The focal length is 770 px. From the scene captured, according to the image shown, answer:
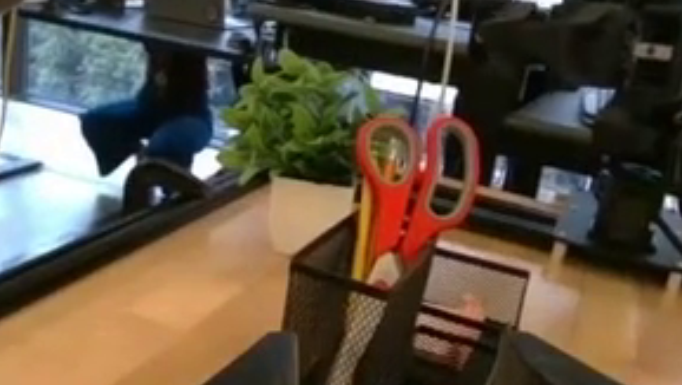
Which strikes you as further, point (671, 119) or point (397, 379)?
point (671, 119)

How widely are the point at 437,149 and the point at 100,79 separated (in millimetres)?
3844

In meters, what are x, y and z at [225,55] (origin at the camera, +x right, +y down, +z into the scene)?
(-0.329, -0.385, 2.193)

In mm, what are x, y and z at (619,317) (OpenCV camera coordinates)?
(226, 102, 617)

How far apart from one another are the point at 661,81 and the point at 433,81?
1.747 feet

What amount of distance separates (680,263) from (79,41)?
3822 mm

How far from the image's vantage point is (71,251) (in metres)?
0.543

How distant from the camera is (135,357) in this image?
0.453 metres

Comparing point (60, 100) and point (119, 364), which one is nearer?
point (119, 364)

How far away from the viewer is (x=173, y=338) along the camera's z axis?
0.478 meters

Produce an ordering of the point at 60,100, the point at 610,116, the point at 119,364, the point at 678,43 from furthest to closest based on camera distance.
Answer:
the point at 60,100 > the point at 610,116 > the point at 678,43 > the point at 119,364

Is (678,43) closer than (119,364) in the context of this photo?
No

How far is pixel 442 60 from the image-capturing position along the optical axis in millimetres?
1114

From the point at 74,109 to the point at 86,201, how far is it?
1.063m

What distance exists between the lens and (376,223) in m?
0.436

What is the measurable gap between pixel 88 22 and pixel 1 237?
96.7cm

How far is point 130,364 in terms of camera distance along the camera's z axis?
0.443 m

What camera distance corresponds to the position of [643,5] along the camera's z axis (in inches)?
24.16

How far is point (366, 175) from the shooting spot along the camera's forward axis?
44.0 cm

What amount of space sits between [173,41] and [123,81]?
73.41 inches

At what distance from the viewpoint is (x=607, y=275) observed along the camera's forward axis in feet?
2.328

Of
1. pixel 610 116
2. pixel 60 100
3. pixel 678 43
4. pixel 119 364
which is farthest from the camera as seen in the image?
pixel 60 100

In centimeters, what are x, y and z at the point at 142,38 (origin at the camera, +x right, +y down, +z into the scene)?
(-57.9, -44.4, 224.8)
